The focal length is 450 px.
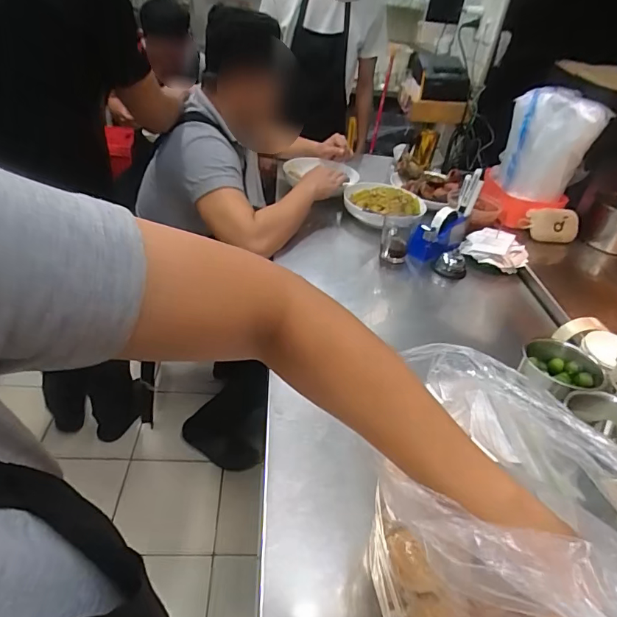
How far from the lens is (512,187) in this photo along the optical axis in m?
1.19

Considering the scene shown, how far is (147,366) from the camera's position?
1.64 meters

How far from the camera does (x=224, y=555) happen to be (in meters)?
1.31

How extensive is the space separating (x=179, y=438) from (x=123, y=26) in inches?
49.08

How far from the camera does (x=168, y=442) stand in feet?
5.17

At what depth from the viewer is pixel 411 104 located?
1409 millimetres

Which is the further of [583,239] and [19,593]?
[583,239]

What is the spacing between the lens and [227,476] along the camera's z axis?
4.975 ft

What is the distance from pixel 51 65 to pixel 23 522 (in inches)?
42.18

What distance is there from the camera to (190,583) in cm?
125.6

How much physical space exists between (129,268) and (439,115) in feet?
4.76

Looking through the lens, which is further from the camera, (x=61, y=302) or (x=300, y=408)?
(x=300, y=408)

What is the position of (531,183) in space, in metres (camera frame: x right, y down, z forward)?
(0.570, -0.320, 1.152)

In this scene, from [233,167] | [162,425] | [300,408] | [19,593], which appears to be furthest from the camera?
[162,425]

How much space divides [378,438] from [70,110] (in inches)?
46.67

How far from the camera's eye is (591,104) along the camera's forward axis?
3.370 feet

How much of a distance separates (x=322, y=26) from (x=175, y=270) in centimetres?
157.5

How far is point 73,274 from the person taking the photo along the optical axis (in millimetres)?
206

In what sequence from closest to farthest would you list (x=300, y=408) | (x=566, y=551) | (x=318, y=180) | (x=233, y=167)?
1. (x=566, y=551)
2. (x=300, y=408)
3. (x=233, y=167)
4. (x=318, y=180)

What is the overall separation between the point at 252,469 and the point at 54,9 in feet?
4.35

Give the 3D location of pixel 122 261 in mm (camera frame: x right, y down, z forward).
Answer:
(-92, -23, 222)

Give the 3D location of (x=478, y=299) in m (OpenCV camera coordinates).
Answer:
(0.426, -0.023, 1.129)
